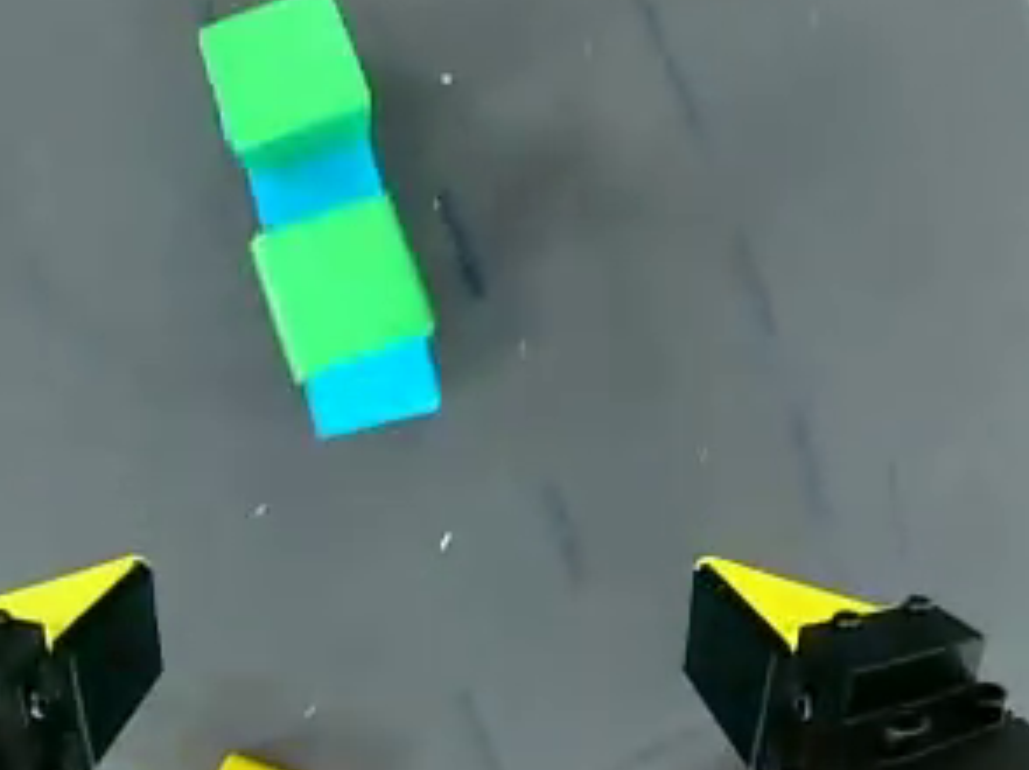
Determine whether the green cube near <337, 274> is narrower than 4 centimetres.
yes
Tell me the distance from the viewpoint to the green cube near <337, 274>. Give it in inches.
about 5.6 inches
